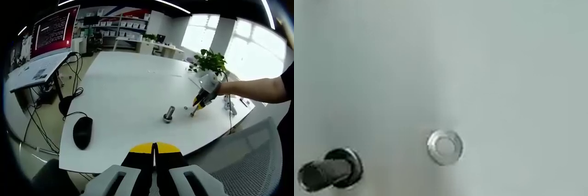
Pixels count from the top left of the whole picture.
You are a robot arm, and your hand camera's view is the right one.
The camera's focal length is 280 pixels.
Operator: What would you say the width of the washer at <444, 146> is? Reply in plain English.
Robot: It measures about 19 millimetres.
